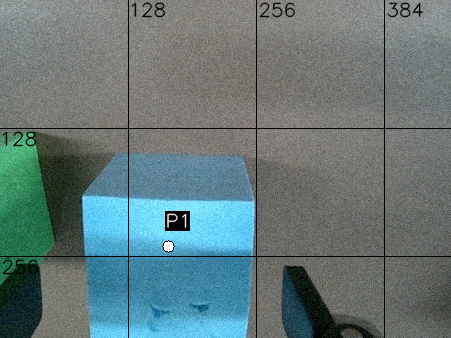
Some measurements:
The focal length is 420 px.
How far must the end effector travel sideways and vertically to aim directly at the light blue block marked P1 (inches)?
right 0.1 inches; up 0.9 inches

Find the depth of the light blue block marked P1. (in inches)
5.8 inches

